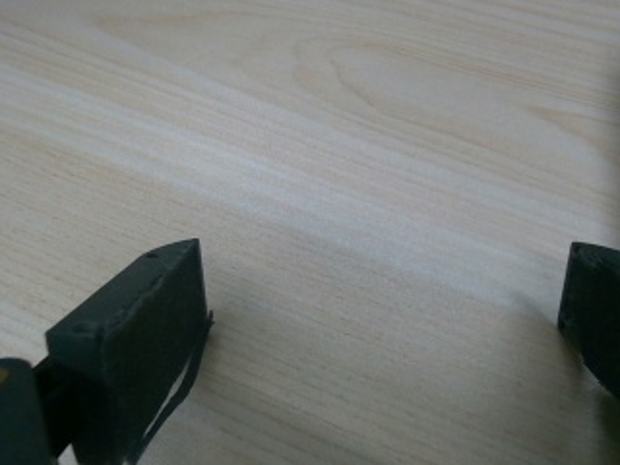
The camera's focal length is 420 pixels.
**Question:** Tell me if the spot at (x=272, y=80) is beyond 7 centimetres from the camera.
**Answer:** yes

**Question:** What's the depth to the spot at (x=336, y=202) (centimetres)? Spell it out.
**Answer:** twelve centimetres

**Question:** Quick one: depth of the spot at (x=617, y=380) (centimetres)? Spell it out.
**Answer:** seven centimetres

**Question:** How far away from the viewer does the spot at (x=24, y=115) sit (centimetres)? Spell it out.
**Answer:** fourteen centimetres

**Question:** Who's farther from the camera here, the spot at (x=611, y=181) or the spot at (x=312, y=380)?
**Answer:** the spot at (x=611, y=181)

